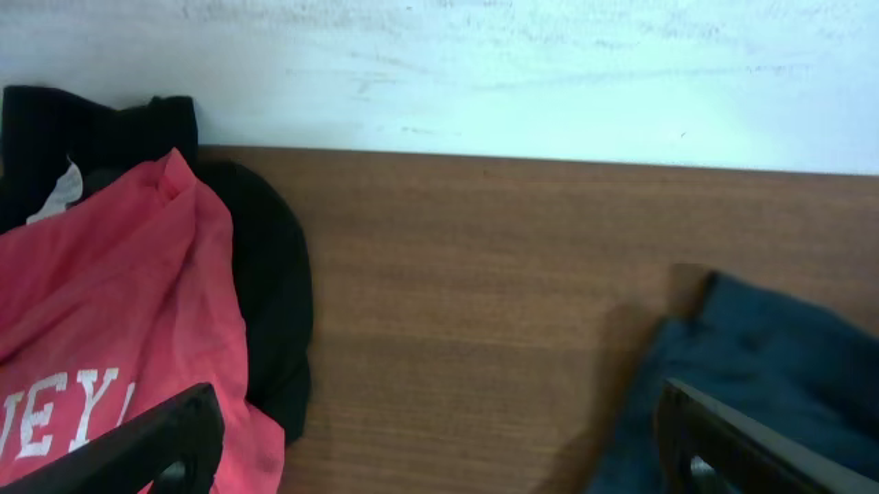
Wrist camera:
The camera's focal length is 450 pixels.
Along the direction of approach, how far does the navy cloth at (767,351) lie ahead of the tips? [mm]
146

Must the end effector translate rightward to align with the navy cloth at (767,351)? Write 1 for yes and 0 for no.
1

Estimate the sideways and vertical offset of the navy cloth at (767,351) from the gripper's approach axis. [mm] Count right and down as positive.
(202, 105)

